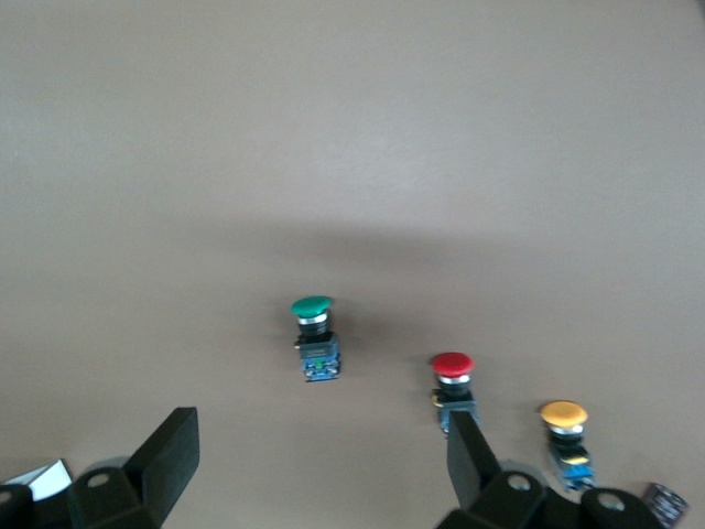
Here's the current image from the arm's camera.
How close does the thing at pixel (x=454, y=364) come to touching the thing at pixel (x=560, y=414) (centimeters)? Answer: About 8.7 cm.
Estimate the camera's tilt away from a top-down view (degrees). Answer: About 10°.
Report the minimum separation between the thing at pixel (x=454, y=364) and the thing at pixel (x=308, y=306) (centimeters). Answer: About 11.6 cm.
